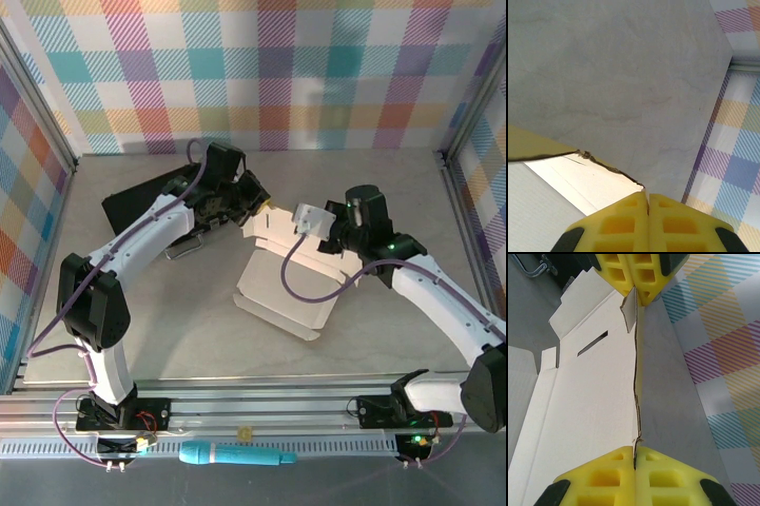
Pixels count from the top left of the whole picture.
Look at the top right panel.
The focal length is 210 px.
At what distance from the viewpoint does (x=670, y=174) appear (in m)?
0.54

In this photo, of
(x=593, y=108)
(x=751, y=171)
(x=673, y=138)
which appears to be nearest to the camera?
(x=593, y=108)

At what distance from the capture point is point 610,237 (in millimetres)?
60

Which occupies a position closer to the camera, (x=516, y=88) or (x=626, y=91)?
(x=516, y=88)

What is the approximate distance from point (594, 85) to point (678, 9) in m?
0.24

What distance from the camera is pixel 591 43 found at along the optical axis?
286 mm

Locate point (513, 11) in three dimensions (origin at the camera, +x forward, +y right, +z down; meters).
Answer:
(0.216, -0.122, -0.116)

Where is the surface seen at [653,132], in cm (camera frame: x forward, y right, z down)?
(43.8, 4.2, 1.4)

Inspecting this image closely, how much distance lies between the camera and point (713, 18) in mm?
500

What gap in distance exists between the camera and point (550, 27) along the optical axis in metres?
0.24

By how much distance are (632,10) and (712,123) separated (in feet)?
1.63

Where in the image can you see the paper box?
[587, 181]

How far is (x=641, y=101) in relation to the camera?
38.8 cm

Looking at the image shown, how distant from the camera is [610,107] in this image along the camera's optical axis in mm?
336

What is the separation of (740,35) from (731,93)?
0.20m

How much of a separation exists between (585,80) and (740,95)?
56.3 centimetres

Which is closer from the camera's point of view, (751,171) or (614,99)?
(614,99)

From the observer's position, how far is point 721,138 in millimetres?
667
